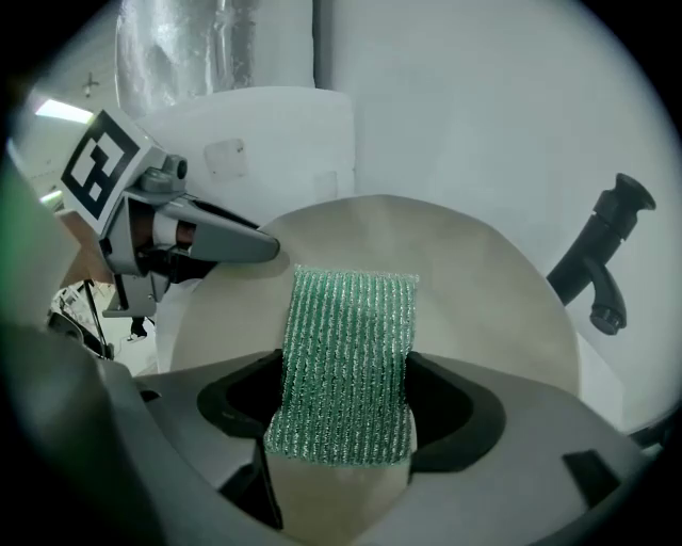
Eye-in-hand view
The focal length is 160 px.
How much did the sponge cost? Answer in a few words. Can't tell from the photo.
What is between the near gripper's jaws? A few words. a green striped scrubbing pad
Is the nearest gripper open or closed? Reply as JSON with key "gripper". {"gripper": "open"}
Would the ribbed green scrubber at <346, 352> be more than 12 centimetres from the camera in this shot? Format: JSON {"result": false}
Does the camera see the point at <433, 148> at a greater distance than the point at <359, 300>? Format: JSON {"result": true}
Please compute the straight-line distance between the point at <433, 148> and the ribbed green scrubber at <346, 352>. (in centimeters) Format: JSON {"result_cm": 31.6}
Camera distance of the point at <309, 278>, in centimeters? Format: JSON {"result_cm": 9.7}
